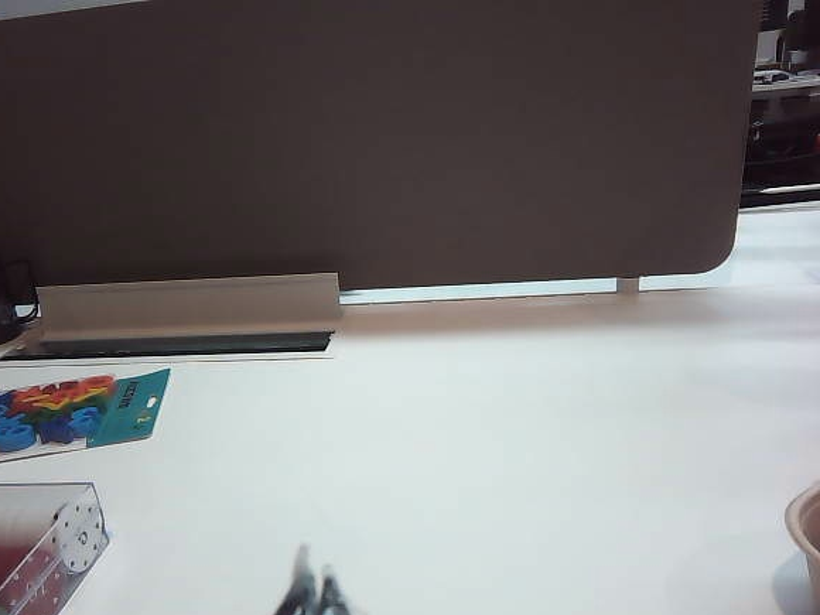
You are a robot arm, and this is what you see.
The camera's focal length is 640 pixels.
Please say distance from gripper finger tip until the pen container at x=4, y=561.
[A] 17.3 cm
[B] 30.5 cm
[B]
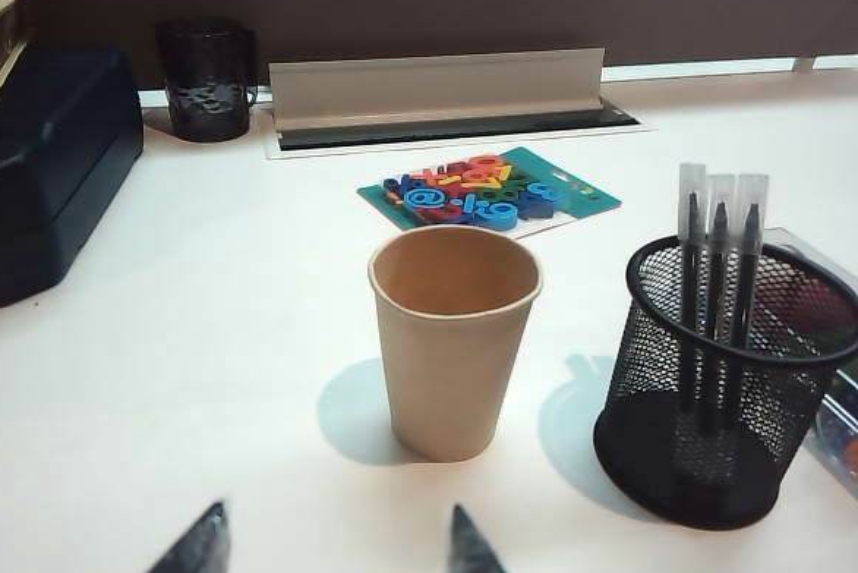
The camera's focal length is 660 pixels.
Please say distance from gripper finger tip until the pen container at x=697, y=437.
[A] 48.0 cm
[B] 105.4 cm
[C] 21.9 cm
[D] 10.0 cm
[C]
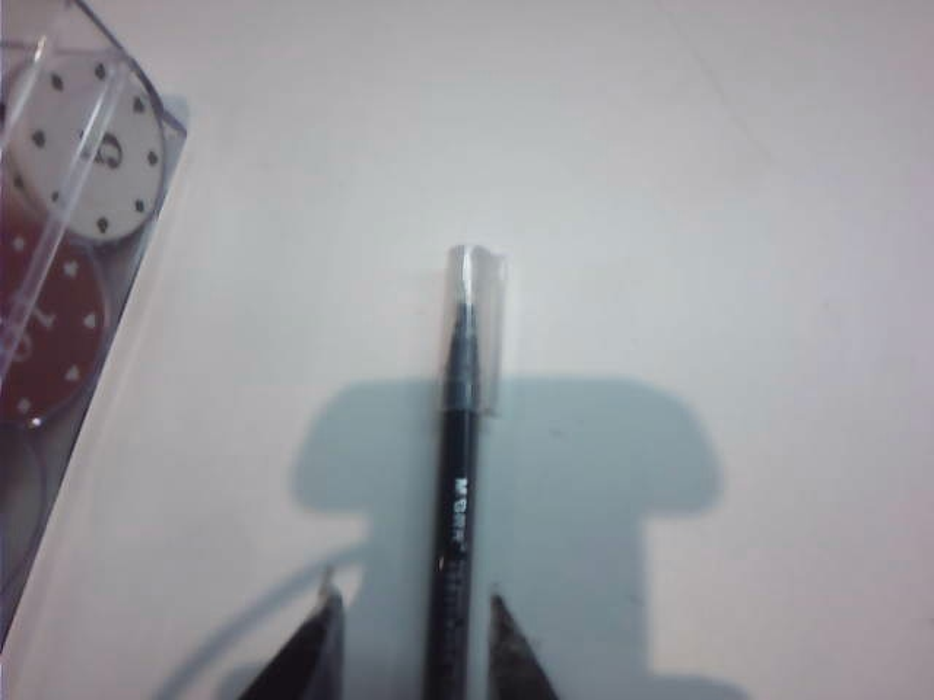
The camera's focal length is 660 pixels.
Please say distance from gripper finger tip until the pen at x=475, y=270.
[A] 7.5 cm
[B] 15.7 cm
[A]
